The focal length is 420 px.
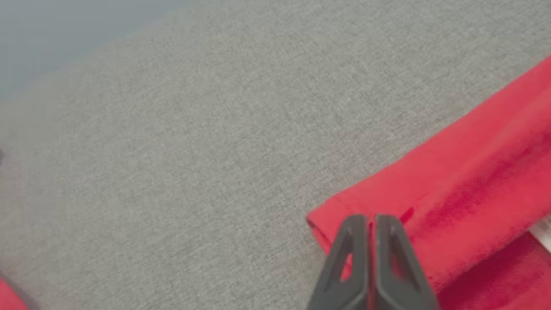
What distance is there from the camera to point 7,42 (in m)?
0.609

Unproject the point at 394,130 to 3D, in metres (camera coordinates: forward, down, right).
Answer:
(0.183, -0.011, 0.052)

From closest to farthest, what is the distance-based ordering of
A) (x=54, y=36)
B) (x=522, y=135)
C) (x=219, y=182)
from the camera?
(x=522, y=135), (x=219, y=182), (x=54, y=36)

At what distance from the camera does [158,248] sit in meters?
0.195

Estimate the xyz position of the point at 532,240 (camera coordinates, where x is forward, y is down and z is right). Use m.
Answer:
(0.130, 0.029, 0.087)

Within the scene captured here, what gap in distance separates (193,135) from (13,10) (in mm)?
475

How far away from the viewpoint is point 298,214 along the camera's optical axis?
17.6 centimetres

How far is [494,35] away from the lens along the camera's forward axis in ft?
0.642

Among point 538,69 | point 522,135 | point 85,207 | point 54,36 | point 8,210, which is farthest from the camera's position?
point 54,36

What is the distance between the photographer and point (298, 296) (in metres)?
0.155

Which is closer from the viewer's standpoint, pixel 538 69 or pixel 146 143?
pixel 538 69

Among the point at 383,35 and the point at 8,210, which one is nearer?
the point at 383,35

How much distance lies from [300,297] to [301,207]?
0.038m

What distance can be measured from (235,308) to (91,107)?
19.0 cm

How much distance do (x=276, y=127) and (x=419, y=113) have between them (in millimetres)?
70

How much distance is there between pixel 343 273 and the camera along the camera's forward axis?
0.086 metres

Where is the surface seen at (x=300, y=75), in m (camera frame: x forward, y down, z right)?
(0.232, -0.043, 0.014)

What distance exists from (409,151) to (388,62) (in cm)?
6.2

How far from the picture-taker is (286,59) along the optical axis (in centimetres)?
24.7

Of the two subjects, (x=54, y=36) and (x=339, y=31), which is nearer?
(x=339, y=31)

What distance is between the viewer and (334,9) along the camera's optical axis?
0.865ft

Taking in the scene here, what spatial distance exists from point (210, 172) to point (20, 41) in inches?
20.29

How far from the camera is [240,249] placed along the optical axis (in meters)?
0.178
